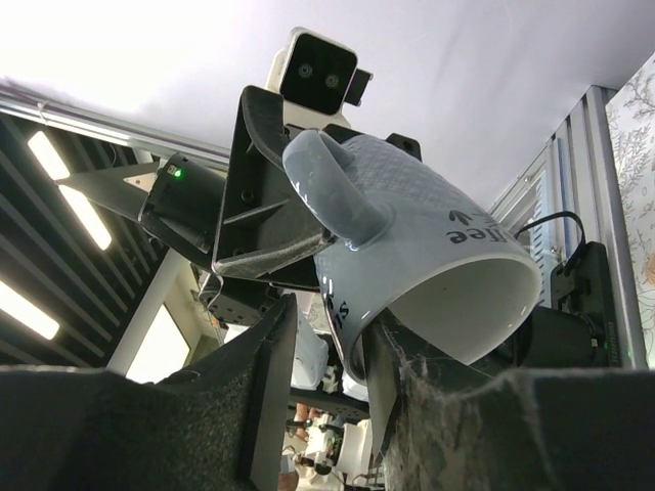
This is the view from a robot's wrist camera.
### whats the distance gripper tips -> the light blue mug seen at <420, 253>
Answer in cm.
approximately 5.1cm

